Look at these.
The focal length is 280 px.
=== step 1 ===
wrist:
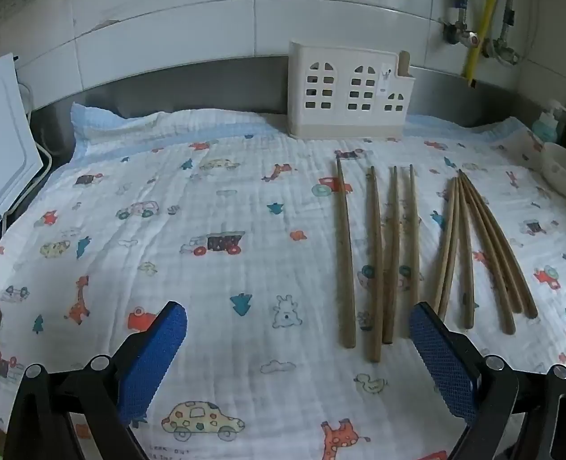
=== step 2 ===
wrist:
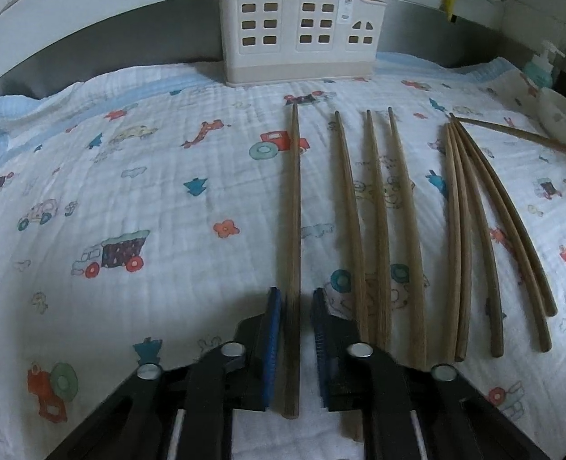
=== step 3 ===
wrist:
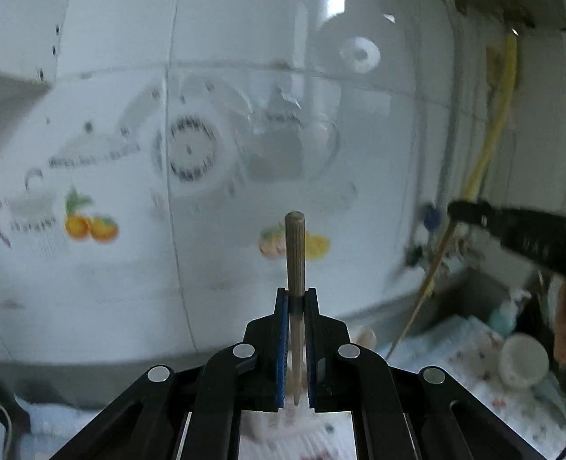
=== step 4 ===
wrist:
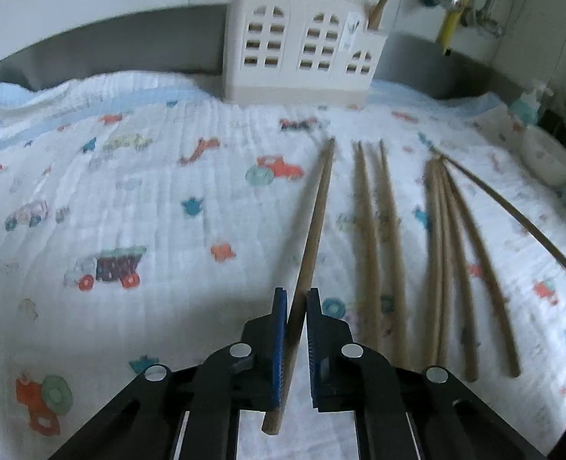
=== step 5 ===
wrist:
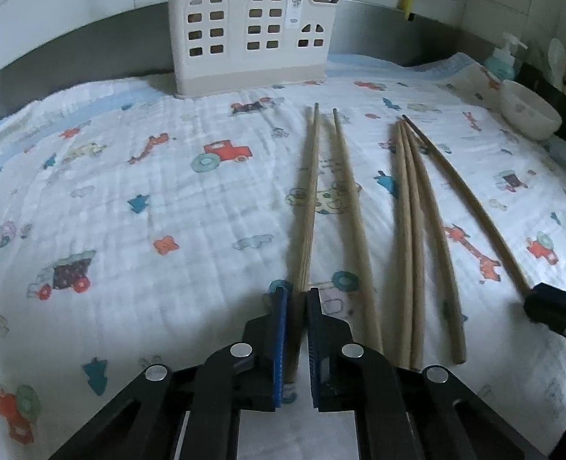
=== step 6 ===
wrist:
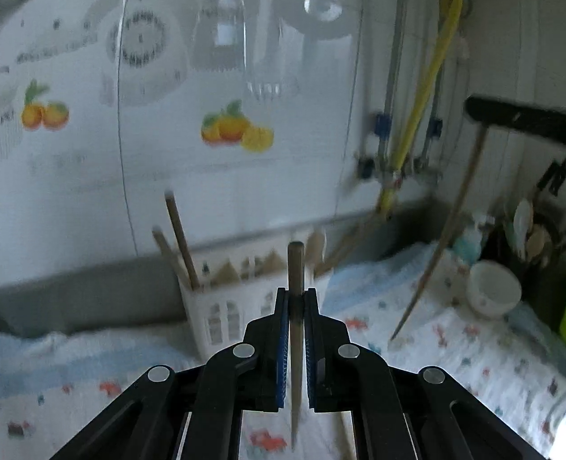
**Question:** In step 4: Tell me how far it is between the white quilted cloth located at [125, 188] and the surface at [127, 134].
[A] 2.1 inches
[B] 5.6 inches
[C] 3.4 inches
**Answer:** C

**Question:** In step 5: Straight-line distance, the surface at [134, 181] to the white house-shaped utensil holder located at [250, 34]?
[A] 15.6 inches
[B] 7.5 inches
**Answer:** B

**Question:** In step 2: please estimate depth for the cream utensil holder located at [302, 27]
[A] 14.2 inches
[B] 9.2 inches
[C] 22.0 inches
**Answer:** B

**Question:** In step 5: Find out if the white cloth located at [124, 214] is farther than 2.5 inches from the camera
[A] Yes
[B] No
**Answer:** A

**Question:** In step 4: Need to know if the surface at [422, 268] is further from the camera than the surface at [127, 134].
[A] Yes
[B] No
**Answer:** B

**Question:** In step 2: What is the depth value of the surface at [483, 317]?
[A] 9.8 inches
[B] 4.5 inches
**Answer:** B

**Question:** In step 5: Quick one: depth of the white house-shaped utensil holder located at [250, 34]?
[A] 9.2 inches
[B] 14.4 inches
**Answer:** A

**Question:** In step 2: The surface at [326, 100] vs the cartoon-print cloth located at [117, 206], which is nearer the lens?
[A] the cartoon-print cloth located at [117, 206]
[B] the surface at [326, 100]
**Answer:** A

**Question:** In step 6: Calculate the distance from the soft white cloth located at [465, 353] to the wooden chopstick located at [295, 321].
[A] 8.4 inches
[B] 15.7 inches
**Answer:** B

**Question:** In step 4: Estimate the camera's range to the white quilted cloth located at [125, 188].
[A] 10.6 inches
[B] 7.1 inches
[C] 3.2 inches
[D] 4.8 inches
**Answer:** B

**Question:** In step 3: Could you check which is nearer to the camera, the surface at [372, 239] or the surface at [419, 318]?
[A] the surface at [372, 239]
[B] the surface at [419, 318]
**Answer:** A

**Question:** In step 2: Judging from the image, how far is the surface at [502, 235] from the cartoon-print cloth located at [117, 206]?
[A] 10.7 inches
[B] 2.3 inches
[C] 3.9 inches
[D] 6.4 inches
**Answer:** A

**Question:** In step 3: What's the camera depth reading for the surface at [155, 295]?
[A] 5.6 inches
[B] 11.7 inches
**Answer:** B

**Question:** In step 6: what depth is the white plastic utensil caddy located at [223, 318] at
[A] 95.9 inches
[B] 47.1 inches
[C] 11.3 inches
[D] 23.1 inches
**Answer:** C

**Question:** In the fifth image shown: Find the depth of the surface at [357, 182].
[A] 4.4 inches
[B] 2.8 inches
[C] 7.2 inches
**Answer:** C

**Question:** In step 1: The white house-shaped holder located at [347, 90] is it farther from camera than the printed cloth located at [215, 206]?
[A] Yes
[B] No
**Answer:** A

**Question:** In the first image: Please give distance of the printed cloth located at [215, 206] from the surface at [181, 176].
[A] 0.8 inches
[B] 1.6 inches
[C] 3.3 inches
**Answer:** C

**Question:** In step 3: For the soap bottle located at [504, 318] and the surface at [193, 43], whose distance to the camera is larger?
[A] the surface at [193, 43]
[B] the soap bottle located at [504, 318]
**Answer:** B

